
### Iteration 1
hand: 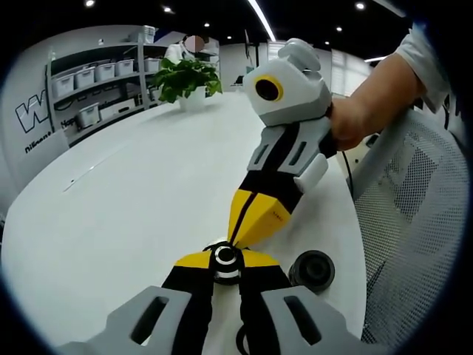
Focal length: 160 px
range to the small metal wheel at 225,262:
11.6 cm.
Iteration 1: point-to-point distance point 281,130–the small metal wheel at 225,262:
13.8 cm.

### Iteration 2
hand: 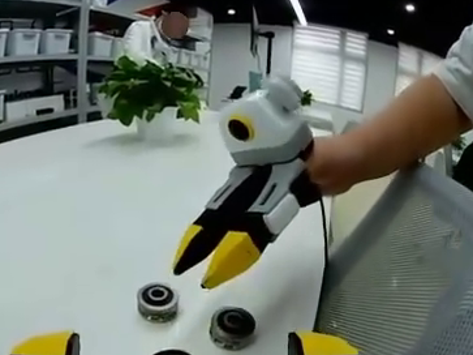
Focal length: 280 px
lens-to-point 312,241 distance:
42.6 cm.
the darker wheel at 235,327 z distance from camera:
22.1 cm.
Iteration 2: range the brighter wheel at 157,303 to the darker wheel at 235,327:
7.9 cm.
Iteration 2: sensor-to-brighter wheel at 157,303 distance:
23.5 cm.
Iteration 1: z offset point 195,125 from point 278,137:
34.0 cm.
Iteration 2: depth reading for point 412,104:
28.2 cm.
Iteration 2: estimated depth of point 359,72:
495.7 cm.
